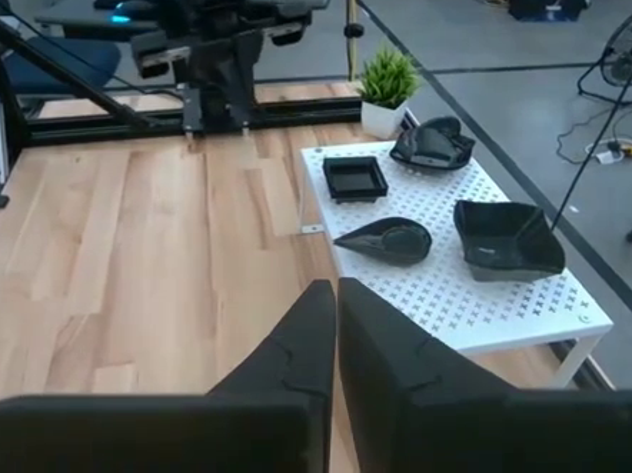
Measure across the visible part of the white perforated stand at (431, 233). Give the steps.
Real size ≈ 38.4 cm
Endpoints: (303, 149), (597, 342)
Apparent size = √((597 − 303)² + (342 − 149)²) = 352 px
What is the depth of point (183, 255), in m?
0.645
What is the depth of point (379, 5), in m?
4.307
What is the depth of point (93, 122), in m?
0.877
